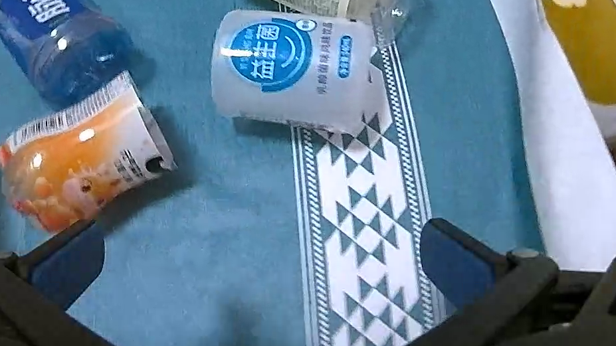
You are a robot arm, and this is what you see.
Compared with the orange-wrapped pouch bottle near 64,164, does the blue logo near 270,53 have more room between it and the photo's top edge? no
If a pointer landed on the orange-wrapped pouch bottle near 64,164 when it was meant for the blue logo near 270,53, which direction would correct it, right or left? right
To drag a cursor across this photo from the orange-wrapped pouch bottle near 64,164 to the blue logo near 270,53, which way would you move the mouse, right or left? right
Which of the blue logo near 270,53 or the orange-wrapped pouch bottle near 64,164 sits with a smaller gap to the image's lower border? the orange-wrapped pouch bottle
